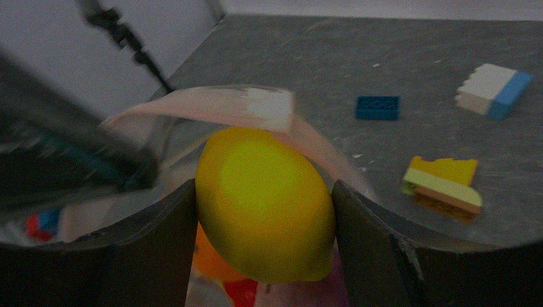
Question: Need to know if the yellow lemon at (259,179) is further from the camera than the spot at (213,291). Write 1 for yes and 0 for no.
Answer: 0

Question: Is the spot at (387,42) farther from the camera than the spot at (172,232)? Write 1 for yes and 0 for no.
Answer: 1

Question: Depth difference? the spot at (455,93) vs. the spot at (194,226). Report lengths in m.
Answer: 0.290

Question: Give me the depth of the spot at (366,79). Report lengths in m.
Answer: 0.488

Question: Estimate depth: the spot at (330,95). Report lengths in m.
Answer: 0.490

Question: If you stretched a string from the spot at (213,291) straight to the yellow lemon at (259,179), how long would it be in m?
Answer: 0.287

